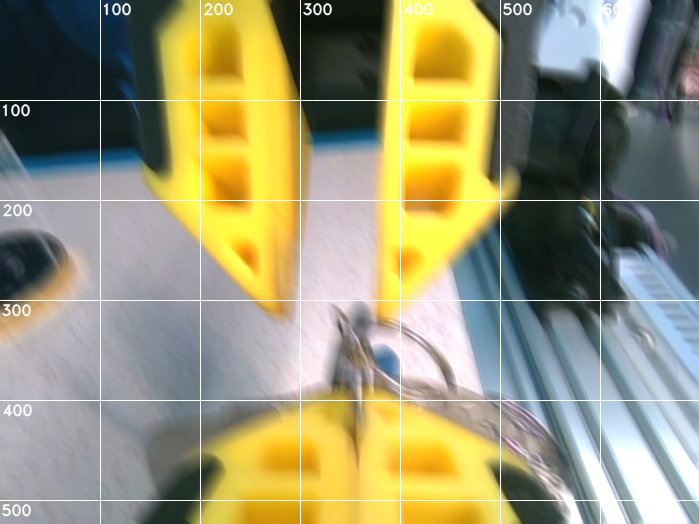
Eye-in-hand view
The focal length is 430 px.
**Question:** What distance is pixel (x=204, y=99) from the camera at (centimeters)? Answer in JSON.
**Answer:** {"value_cm": 7.7}

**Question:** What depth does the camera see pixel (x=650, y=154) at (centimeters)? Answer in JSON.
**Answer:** {"value_cm": 51.0}

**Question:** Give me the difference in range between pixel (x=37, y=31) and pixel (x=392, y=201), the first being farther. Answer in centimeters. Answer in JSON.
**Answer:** {"value_cm": 51.7}

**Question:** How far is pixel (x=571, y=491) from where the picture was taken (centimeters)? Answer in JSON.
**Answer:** {"value_cm": 23.2}

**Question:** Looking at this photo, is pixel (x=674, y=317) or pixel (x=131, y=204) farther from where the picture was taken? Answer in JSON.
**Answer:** {"value": "pixel (x=131, y=204)"}

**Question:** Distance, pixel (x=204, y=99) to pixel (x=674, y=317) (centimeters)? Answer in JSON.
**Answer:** {"value_cm": 36.3}

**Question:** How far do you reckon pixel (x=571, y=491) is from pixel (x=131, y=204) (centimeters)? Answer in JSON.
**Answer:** {"value_cm": 54.0}

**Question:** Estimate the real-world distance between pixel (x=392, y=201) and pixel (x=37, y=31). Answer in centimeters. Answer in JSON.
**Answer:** {"value_cm": 75.2}

